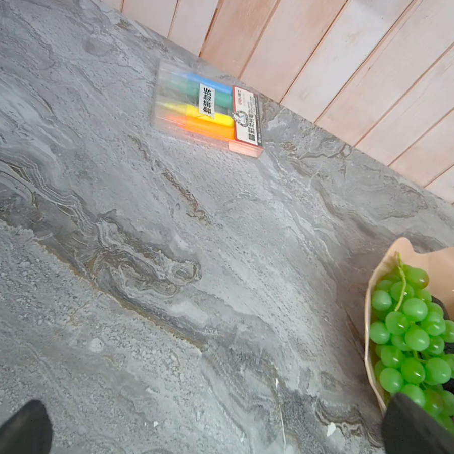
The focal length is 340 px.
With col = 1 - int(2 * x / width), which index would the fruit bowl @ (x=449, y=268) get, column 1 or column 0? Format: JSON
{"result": "column 0"}

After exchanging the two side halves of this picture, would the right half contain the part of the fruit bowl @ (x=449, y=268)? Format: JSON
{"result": "no"}

